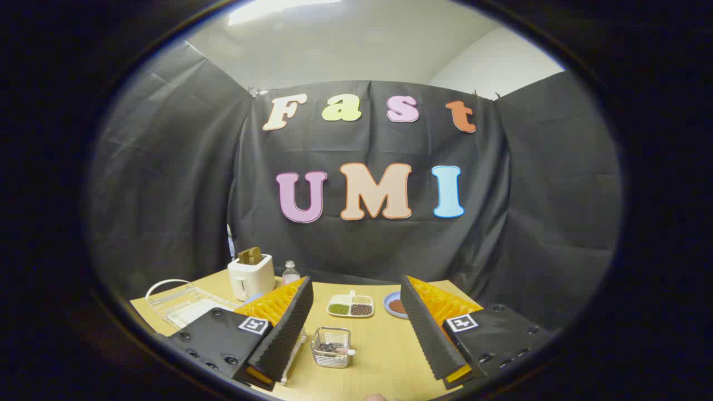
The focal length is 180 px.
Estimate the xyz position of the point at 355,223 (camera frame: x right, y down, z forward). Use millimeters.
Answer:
(-23, 89, 925)

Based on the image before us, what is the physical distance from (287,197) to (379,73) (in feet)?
6.30

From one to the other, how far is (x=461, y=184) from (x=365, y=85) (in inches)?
39.56

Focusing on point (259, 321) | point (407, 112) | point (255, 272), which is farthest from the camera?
point (407, 112)

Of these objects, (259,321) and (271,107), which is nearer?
(259,321)

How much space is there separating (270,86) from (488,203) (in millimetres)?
2115

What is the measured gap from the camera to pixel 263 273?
556mm

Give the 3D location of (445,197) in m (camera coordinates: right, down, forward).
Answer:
(0.452, -0.059, 0.887)

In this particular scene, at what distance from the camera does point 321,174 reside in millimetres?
962

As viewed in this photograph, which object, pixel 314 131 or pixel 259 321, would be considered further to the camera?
pixel 314 131

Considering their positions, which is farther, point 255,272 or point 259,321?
point 255,272

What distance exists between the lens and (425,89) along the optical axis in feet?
3.18

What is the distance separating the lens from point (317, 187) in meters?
0.96

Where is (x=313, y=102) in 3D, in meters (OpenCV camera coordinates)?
(-0.319, -0.836, 1.029)

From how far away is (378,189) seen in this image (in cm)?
92.7

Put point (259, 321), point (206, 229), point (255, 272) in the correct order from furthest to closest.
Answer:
point (206, 229) → point (255, 272) → point (259, 321)

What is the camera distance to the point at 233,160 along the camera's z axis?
0.99 meters

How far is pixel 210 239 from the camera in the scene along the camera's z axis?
30.93 inches

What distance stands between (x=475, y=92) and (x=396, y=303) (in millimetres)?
1649

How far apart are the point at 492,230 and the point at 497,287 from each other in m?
0.41

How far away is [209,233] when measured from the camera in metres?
0.78

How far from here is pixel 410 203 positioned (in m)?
0.91

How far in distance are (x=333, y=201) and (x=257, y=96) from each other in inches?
50.20
